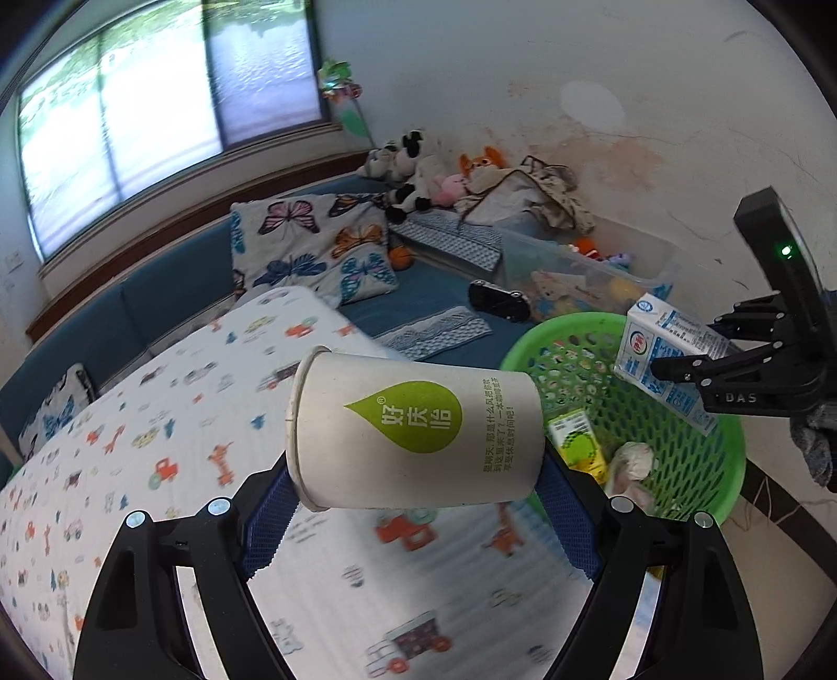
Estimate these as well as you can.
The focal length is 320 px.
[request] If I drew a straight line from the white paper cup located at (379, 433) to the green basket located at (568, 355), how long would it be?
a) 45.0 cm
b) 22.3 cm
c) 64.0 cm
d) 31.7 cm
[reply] d)
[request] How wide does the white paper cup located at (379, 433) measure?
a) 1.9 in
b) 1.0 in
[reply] a)
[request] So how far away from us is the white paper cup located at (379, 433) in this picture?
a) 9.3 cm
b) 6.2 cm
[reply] a)
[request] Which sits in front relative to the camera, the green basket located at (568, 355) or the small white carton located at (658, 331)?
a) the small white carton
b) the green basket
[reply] a)
